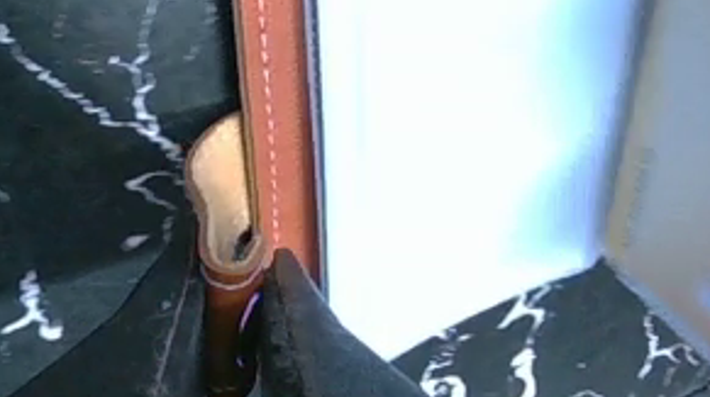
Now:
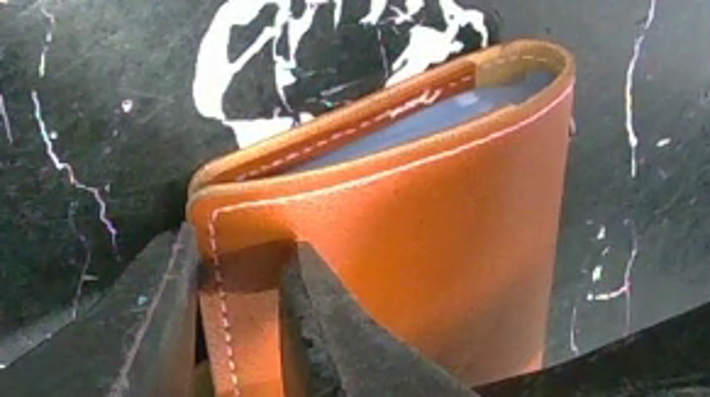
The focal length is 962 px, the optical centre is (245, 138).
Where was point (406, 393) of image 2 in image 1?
on the gripper
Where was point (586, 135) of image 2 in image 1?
out of view
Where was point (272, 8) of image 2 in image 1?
out of view
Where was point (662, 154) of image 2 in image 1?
out of view
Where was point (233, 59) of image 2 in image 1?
out of view
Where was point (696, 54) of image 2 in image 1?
out of view
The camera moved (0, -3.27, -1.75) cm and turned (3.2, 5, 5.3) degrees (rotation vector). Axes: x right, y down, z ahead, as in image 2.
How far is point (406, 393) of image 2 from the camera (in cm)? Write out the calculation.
In image 1: it moves with the camera, so can't triangulate
Depth ≈ 8.6 cm
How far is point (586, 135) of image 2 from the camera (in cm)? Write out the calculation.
In image 1: out of view, so can't triangulate
Depth ≈ 20.5 cm
